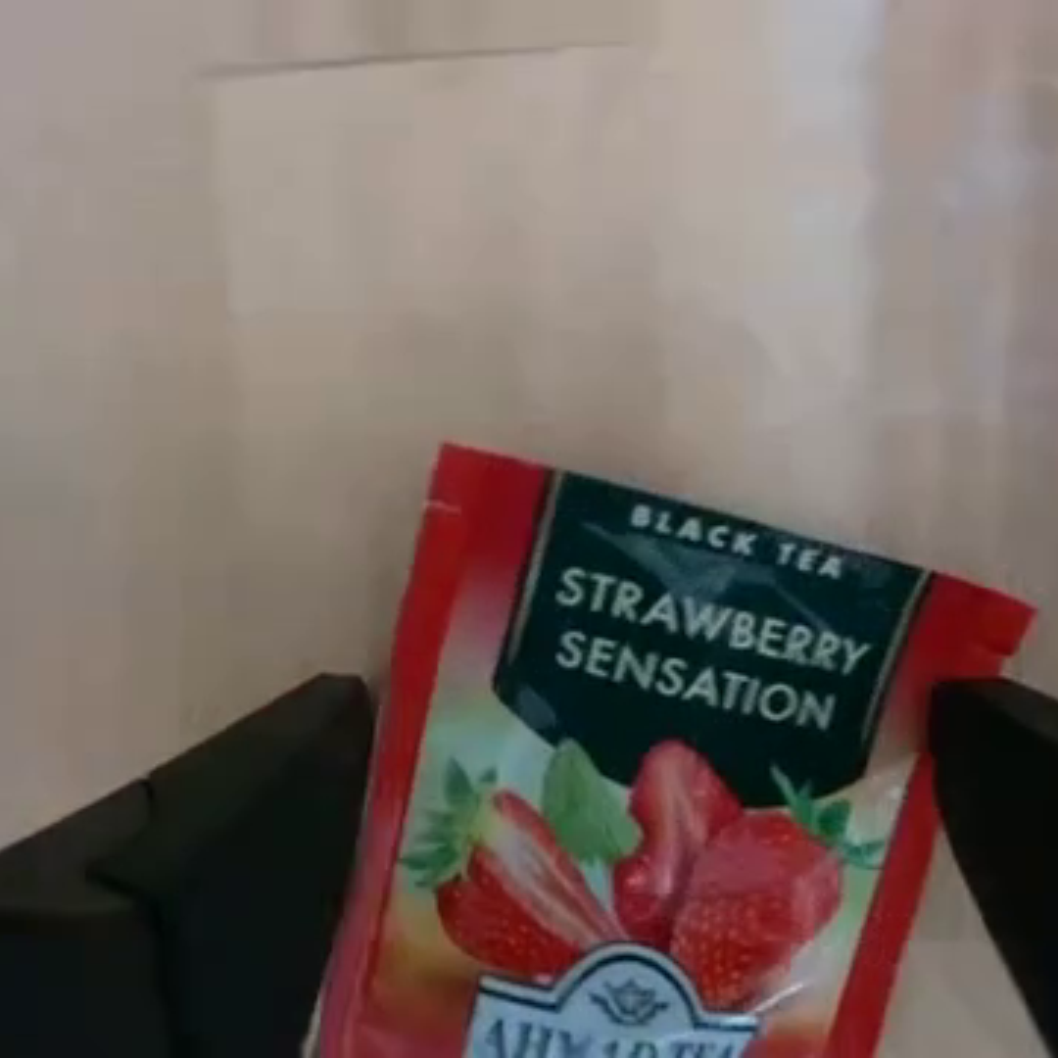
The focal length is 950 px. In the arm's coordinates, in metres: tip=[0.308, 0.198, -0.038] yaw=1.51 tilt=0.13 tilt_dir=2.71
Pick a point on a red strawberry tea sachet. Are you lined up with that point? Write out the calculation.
Red strawberry tea sachet: pixel (677, 794)
Spot straight below the gripper: (656, 693)
Offset right in the image ≈ 0.002 m
Offset up in the image ≈ -0.009 m
Image right, in the arm's axes = (cos(yaw), sin(yaw)) = (cos(1.51), sin(1.51)) = (0.061, 0.998)
Image up, in the arm's axes = (-sin(yaw), cos(yaw)) = (-0.998, 0.061)
Move = offset right · image right + offset up · image up = 0.002 · (0.061, 0.998) + (-0.009) · (-0.998, 0.061) = (0.009, 0.001) m
Target = tip + move = (0.308, 0.198) + (0.009, 0.001) = (0.317, 0.199) m
Length of the move = √(0.009² + 0.001²) = 0.009 m
Lined up (within 0.02 m)? 0.009 < 0.02, so yes
